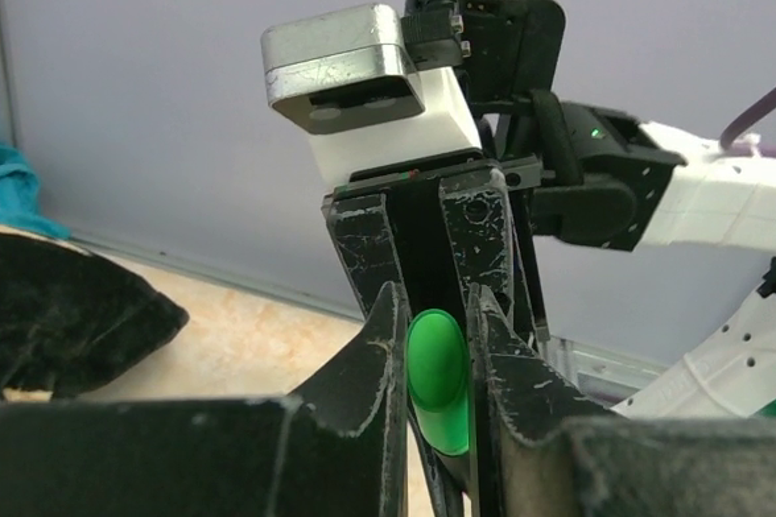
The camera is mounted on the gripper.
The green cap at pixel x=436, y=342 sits 0.02 meters from the gripper's fingertips.
